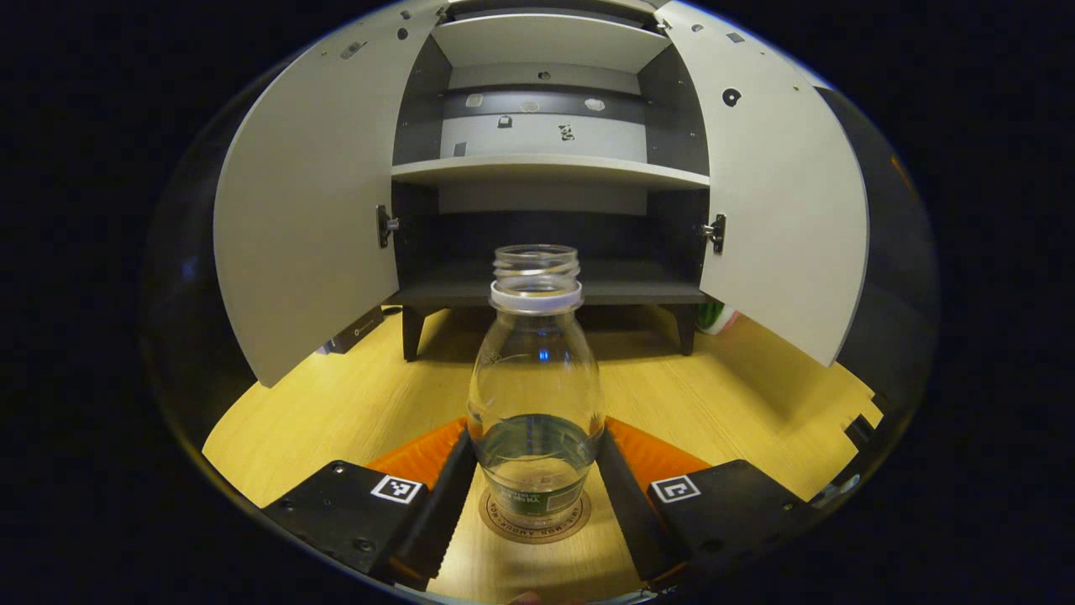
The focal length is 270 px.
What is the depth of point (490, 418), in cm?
9.8
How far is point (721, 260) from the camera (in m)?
0.289
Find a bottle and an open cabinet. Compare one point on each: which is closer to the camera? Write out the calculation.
Bottle: at (536, 395), depth ≈ 9.2 cm
Open cabinet: at (547, 167), depth ≈ 30.3 cm
Comparison: 9.2 < 30.3
Answer: bottle
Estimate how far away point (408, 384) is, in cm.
33.7
